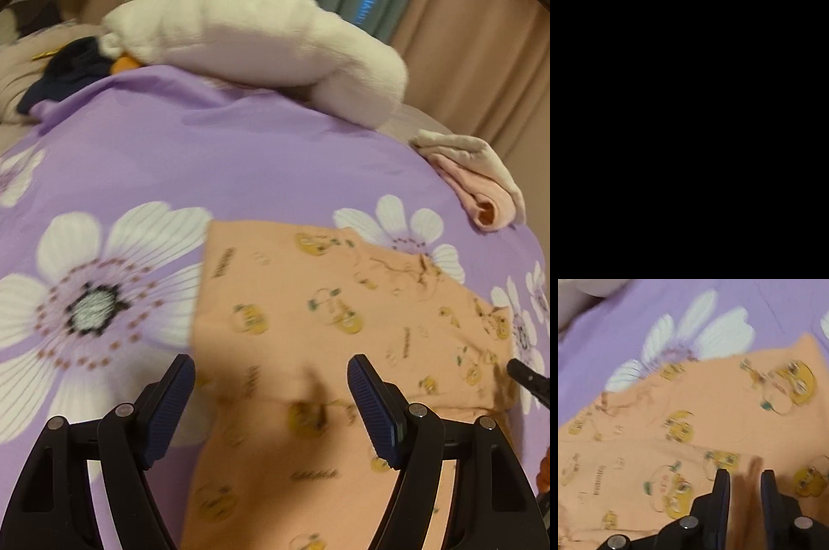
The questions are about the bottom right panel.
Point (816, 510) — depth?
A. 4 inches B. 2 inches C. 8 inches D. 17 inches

A

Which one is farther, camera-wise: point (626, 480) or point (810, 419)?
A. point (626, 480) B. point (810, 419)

A

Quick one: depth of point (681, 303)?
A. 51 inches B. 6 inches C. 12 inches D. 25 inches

C

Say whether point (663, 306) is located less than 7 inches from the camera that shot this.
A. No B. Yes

A

